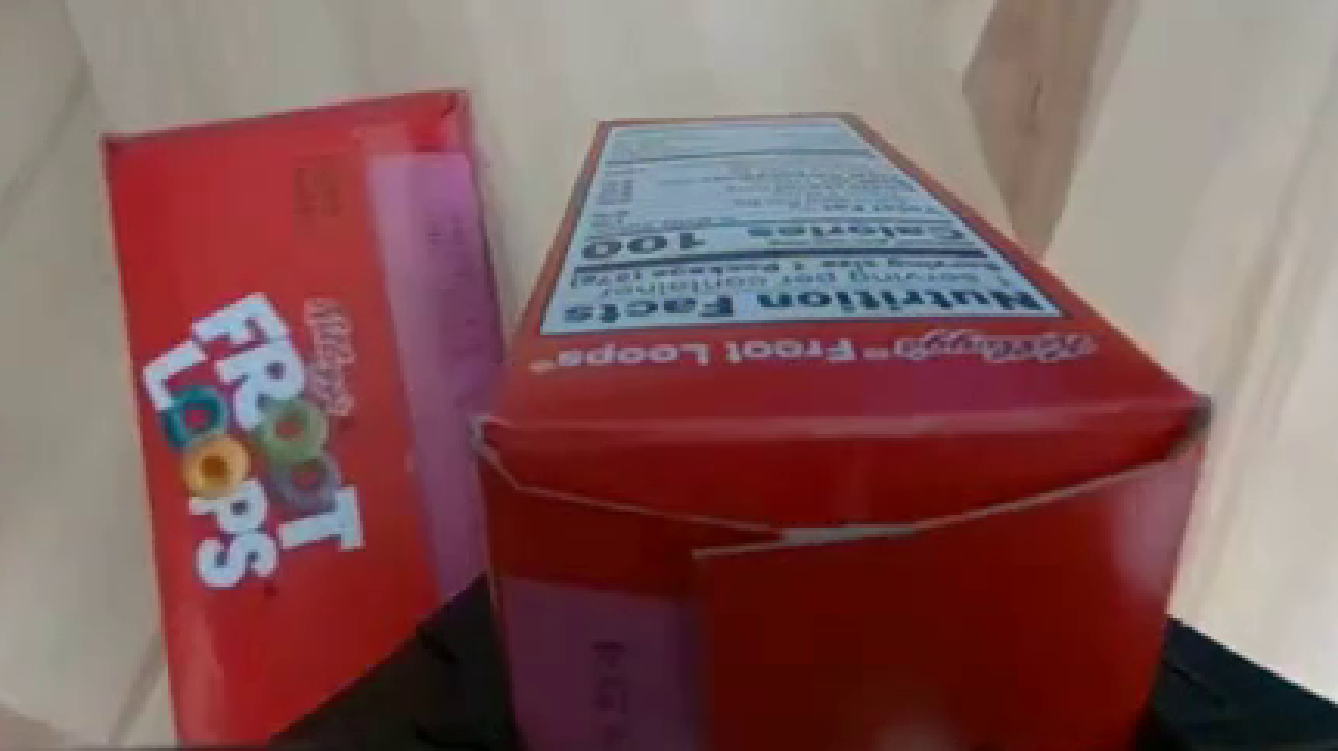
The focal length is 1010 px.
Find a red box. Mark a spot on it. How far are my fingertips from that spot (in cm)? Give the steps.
Where the fingertips would meet: pixel (781, 550), depth ≈ 10.9 cm
Red box: pixel (839, 451), depth ≈ 5.6 cm
Ahead = object depth − fingertip depth = 5.6 − 10.9 = -5.3 cm
Right of the fingertips ≈ -0.2 cm
Down from the fingertips ≈ -1.5 cm
Distance = √(ahead² + right² + down²) = √((-5.3)² + (-0.2)² + (-1.5)²) = 5.5 cm
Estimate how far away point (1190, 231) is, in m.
0.31
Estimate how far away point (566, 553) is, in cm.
5.7
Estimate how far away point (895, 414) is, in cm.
5.7
